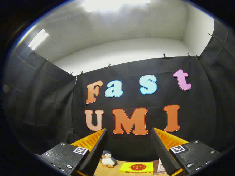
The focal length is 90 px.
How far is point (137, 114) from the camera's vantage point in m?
0.791

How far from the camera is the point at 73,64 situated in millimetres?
2038

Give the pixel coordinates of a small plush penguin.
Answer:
(108,159)

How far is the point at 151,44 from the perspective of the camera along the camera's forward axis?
162.1 centimetres

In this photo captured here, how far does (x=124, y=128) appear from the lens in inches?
30.45

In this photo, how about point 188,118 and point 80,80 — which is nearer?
point 188,118

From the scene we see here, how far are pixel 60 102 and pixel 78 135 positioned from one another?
23.83 inches

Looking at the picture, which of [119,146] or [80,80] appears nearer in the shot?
[119,146]

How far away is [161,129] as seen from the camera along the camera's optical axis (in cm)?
62.5

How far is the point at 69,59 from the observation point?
2.320m

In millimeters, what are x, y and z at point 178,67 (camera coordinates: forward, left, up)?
(829, -721, 299)

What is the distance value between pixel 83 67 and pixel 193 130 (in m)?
2.196

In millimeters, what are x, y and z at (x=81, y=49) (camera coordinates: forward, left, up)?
(2251, 1144, 1372)

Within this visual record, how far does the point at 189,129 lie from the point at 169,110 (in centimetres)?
32.4

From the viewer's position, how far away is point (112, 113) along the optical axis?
90.5cm

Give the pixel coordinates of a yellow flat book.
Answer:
(137,167)

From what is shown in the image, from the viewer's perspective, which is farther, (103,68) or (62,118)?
(103,68)

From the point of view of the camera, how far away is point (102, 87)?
1.140 m

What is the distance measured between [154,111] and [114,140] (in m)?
0.540
